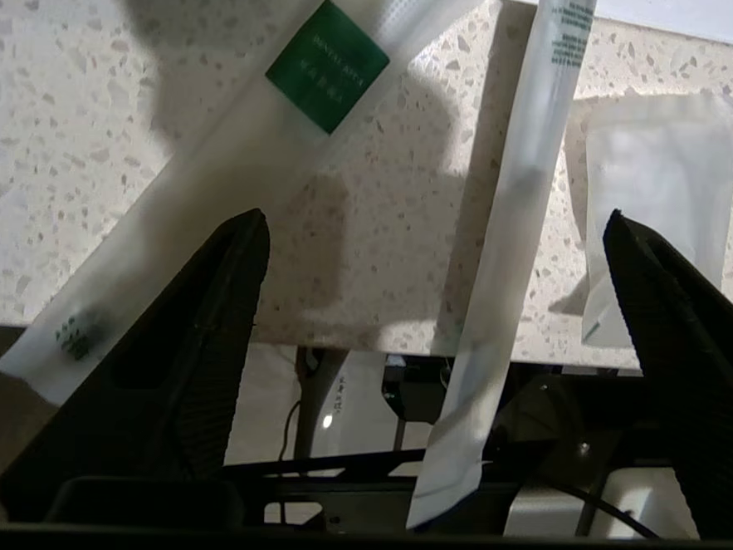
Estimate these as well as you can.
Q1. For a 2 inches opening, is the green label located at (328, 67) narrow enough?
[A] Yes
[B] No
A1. A

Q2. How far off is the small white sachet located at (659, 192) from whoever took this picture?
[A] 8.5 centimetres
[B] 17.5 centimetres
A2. B

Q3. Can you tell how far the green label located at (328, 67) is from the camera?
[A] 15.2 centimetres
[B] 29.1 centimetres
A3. A

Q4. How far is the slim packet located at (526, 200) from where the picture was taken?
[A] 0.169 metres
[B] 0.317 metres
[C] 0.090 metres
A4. A

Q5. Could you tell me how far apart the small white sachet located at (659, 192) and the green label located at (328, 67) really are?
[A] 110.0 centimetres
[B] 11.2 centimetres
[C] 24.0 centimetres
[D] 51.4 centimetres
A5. B

